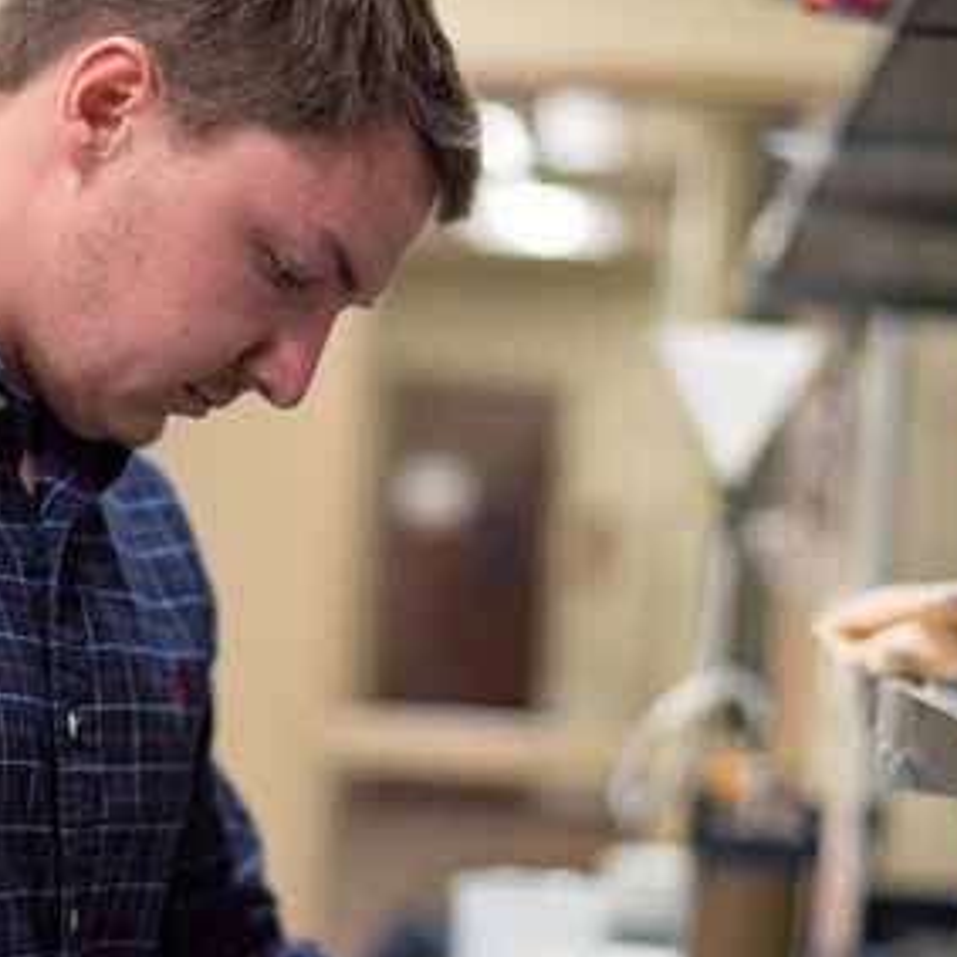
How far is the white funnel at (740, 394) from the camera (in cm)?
318.6
